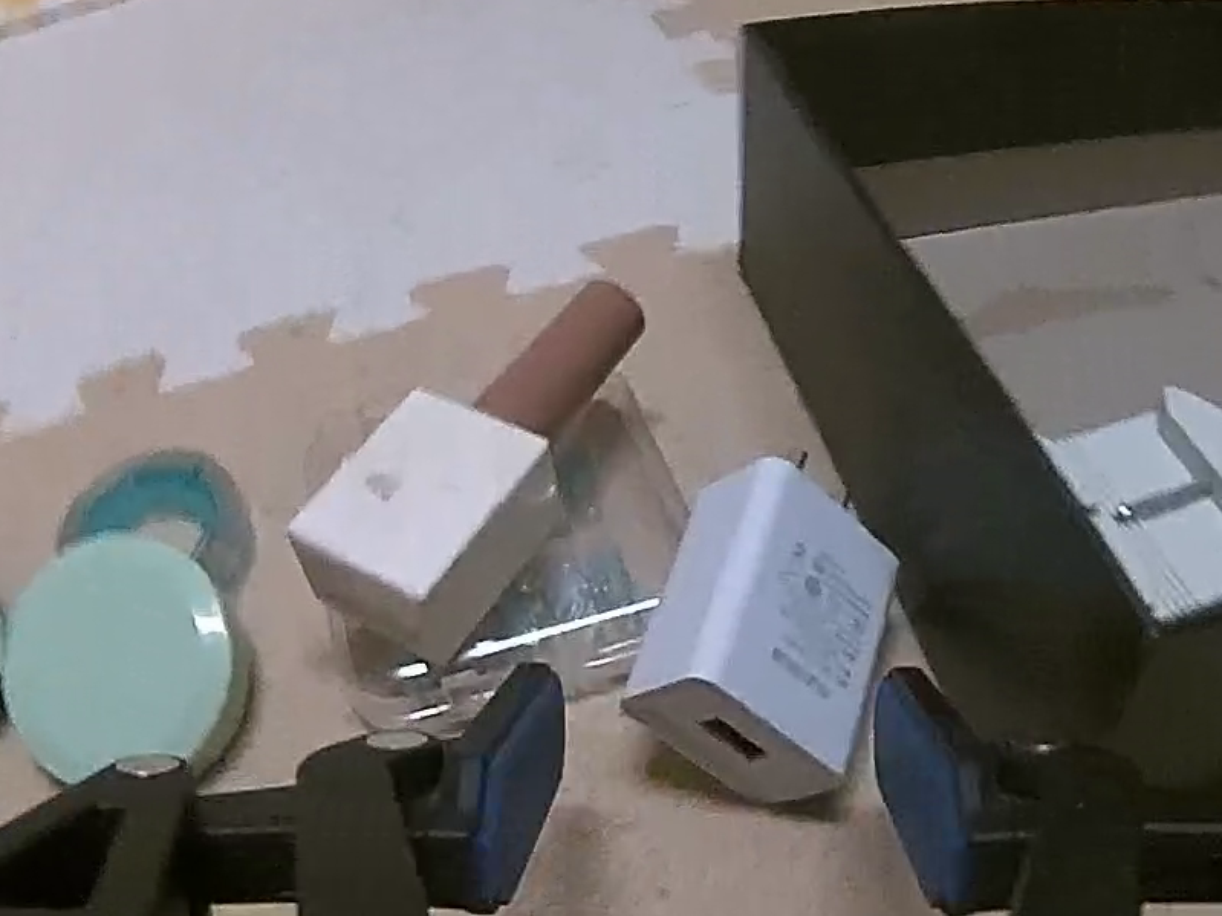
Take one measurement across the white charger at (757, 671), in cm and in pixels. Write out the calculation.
True span ≈ 5.1 cm
Opposite edges: (717, 779), (824, 493)
Span in the image = √((824 - 717)² + (779 - 493)²) = 305 px
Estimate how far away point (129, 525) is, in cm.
22.3
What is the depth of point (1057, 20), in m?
0.265
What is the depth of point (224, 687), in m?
0.185
